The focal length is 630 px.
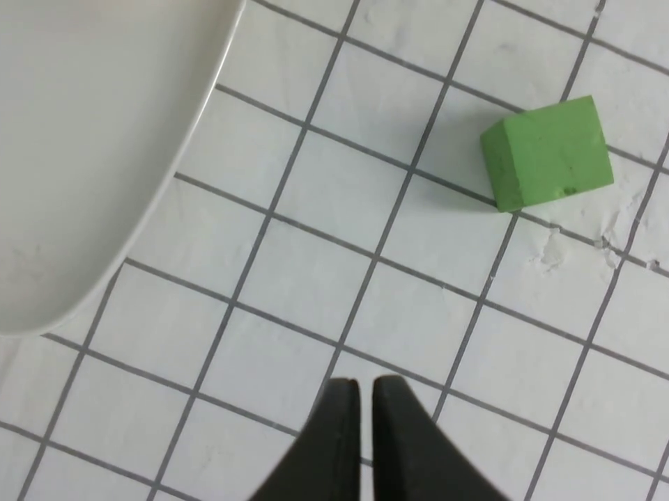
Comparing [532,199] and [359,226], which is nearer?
[532,199]

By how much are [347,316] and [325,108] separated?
0.084 metres

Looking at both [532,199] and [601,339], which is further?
[601,339]

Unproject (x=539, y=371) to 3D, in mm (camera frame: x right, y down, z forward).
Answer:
(82, 48, 254)

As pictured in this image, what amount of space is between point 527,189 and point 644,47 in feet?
0.301

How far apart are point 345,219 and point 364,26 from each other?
0.078m

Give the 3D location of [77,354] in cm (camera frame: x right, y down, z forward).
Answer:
(-10.1, 4.1, 24.5)

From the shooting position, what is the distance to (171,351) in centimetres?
24.7

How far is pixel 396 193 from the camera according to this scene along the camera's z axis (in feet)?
0.831

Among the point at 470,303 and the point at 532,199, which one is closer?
the point at 532,199

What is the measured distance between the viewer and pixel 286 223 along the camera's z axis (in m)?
0.251

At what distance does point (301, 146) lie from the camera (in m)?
0.252

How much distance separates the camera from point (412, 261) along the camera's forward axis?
253 millimetres

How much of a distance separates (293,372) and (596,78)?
0.170 meters

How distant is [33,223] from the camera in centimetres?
24.3

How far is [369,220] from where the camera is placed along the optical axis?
0.828 feet

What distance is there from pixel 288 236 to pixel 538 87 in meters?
0.118

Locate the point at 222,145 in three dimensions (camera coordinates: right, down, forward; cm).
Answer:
(-4.4, -4.2, 25.0)

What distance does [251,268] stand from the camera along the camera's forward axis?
0.818 feet

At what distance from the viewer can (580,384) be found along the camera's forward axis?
254mm

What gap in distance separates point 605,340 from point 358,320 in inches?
3.90
